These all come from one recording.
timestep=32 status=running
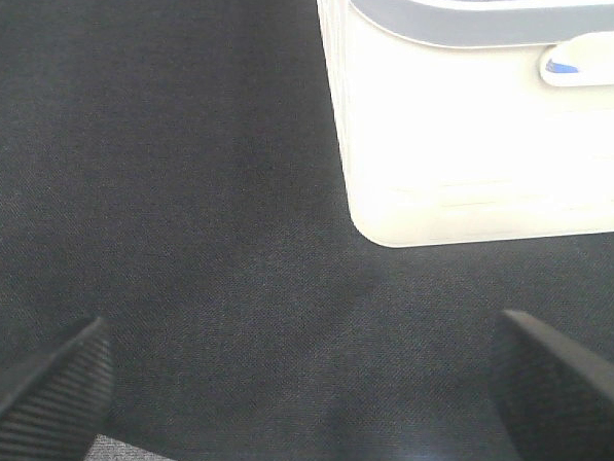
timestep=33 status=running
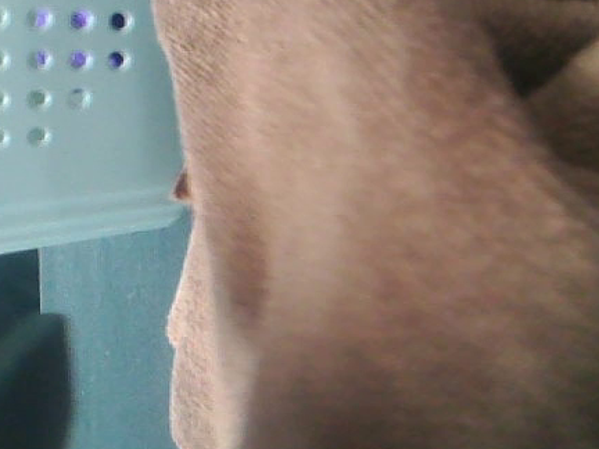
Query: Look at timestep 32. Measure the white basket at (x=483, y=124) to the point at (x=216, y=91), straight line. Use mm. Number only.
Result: 276
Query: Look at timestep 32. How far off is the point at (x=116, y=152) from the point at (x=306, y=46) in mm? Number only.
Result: 204
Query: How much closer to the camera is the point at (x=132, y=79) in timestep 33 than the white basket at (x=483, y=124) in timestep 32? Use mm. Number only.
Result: 70
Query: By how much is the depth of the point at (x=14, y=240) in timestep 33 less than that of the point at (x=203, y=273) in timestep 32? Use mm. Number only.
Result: 180
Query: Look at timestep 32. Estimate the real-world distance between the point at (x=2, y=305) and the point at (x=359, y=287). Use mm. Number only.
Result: 241
